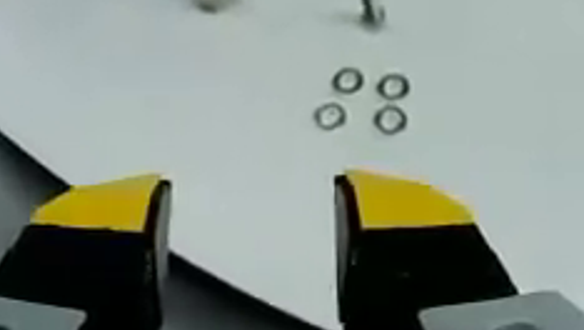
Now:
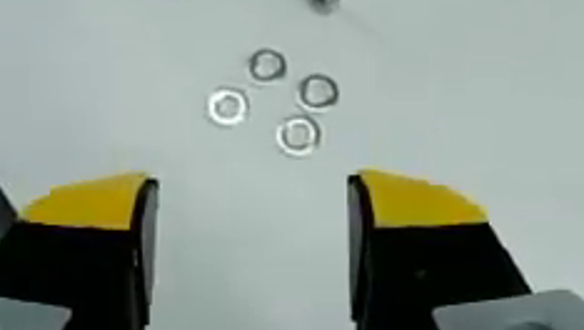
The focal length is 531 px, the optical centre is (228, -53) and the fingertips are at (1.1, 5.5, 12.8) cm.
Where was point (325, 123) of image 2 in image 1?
[407, 109]
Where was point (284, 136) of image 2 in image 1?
[379, 126]
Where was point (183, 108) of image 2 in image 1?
[291, 127]
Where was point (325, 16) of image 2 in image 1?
[378, 34]
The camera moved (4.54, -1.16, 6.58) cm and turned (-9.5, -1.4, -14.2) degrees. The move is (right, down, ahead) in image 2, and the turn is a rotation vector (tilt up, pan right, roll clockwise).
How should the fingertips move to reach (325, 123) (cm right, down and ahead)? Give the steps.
Same point in image 1: (407, 109)
Lens distortion: too large to triangulate
Estimated depth ≈ 22.1 cm
Right of the camera ≈ 4.3 cm
Down from the camera ≈ 7.7 cm
Offset = (right, down, depth) - fingertips = (4.3, 7.7, 22.1) - (1.1, 5.5, 12.8) = (3.2, 2.2, 9.3) cm
Is that point where the fingertips would close? no
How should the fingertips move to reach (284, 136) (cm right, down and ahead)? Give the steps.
Same point in image 1: (379, 126)
Lens distortion: too large to triangulate
Estimated depth ≈ 22.1 cm
Right of the camera ≈ 2.5 cm
Down from the camera ≈ 8.3 cm
Offset = (right, down, depth) - fingertips = (2.5, 8.3, 22.1) - (1.1, 5.5, 12.8) = (1.4, 2.8, 9.3) cm
Is that point where the fingertips would close? no
